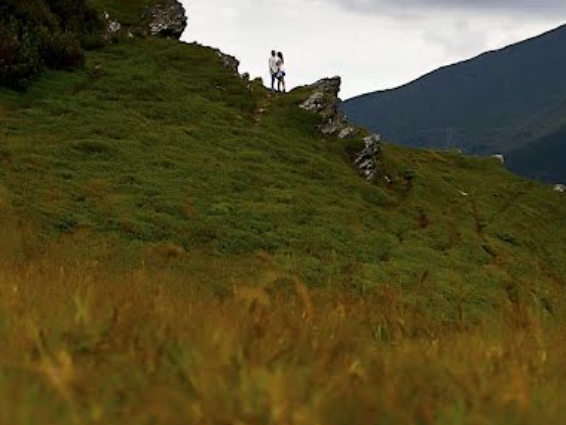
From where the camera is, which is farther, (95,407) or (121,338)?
(121,338)

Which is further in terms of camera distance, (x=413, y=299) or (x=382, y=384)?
(x=413, y=299)

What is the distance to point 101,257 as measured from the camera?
13192 millimetres

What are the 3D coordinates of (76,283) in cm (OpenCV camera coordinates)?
(-165, 56, 606)

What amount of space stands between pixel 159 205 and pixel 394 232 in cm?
660

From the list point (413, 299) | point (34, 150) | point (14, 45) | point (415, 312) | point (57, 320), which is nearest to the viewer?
point (57, 320)

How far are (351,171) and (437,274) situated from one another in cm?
623

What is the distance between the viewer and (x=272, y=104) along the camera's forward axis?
26362 millimetres

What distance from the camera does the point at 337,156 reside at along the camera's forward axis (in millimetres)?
24087

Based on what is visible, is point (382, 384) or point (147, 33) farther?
point (147, 33)

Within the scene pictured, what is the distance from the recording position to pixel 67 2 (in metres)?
26.8

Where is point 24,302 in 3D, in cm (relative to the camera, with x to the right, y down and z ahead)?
(-158, 55, 463)

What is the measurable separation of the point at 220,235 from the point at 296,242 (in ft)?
5.63

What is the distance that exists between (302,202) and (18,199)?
22.6 feet

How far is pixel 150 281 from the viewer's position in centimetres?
834

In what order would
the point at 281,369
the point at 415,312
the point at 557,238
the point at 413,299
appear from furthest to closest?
the point at 557,238 > the point at 413,299 > the point at 415,312 > the point at 281,369

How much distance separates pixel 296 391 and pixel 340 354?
1065 millimetres

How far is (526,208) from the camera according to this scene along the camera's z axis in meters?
29.1

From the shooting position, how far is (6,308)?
166 inches

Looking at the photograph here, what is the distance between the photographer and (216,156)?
2027 cm

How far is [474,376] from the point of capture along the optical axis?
3.81 metres

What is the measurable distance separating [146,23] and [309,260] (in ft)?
59.6

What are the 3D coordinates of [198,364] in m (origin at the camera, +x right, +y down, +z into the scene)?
(-0.39, 0.70, 3.52)
